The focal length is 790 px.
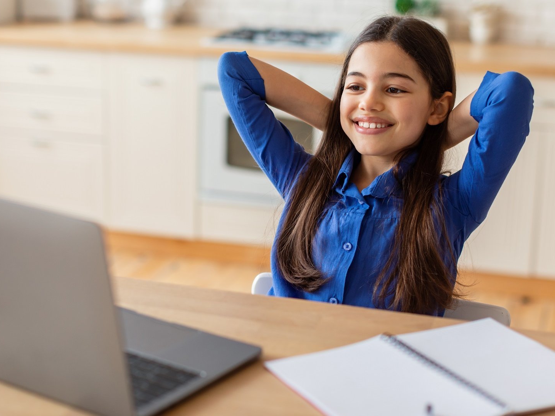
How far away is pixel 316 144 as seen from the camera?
9.69ft

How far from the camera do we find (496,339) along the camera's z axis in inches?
39.1

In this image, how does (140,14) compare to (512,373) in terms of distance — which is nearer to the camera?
(512,373)

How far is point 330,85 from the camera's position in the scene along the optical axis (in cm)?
284

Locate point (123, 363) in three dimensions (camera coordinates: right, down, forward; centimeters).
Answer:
(-14, 14, 73)

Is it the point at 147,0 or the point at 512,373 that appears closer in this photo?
the point at 512,373

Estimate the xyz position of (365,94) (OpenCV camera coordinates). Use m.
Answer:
(0.15, -0.19, 1.36)

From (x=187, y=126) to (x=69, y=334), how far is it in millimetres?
2349

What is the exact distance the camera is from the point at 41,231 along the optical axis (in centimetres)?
73

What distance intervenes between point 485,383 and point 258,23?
9.38 ft

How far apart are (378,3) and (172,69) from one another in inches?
37.5

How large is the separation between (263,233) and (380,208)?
171 centimetres

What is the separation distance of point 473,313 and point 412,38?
1.58 feet

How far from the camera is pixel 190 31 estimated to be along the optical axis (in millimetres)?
3403

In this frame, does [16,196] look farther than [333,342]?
Yes

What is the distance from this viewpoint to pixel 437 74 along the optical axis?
4.60 ft

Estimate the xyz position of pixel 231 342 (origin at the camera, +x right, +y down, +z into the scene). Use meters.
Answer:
(-0.06, 0.16, 0.96)

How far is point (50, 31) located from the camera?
10.8ft

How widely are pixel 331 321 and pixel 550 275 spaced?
2071mm

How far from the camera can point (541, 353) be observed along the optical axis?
0.96m

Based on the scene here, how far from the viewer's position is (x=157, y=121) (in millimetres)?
3096

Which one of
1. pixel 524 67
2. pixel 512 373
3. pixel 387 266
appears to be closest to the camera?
pixel 512 373

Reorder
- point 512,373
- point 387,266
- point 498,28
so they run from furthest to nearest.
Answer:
point 498,28, point 387,266, point 512,373
